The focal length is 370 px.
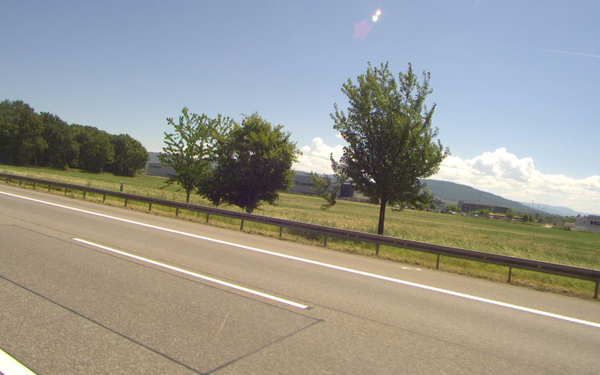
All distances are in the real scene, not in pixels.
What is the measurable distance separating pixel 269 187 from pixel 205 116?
21.0ft

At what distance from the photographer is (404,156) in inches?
704

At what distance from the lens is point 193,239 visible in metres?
10.8

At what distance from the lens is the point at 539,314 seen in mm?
7185

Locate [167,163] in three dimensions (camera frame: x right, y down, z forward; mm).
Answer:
(-8955, -1542, 24682)

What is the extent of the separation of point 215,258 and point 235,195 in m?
14.5

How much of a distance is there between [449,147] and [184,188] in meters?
16.6

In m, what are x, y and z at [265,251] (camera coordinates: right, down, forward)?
(-1.02, 1.79, 10.78)

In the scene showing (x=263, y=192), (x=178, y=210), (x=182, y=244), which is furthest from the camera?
(x=263, y=192)

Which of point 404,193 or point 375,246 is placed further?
point 404,193

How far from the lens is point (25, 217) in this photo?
34.9 ft

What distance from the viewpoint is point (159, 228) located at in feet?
41.3

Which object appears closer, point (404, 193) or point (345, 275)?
point (345, 275)

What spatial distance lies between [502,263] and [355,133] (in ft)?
32.5

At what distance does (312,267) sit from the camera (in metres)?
8.89

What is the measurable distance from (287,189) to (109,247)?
1538cm

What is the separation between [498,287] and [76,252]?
32.3 ft

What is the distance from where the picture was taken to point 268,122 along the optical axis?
76.0ft

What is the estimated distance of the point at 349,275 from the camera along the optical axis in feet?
28.0

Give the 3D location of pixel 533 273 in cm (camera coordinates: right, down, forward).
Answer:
(752, 269, 1244)

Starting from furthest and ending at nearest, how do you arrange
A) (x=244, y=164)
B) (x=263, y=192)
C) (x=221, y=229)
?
(x=263, y=192) > (x=244, y=164) > (x=221, y=229)

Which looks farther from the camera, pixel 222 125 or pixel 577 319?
pixel 222 125

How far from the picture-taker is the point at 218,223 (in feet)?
57.7
